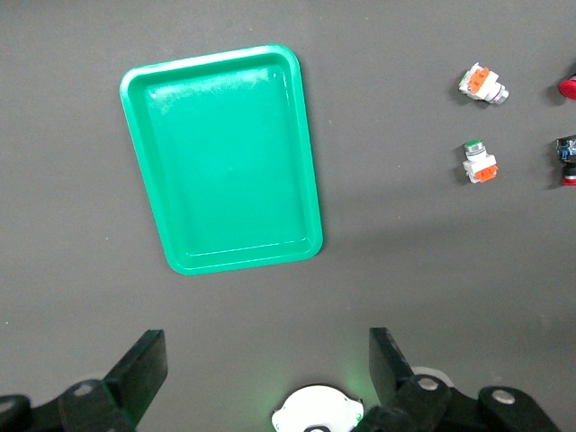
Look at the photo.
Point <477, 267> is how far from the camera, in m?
0.617
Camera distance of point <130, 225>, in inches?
23.4
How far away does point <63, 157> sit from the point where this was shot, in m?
0.558
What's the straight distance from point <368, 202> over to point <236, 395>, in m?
0.473
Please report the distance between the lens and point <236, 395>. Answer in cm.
70.6
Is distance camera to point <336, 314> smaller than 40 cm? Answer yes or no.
no
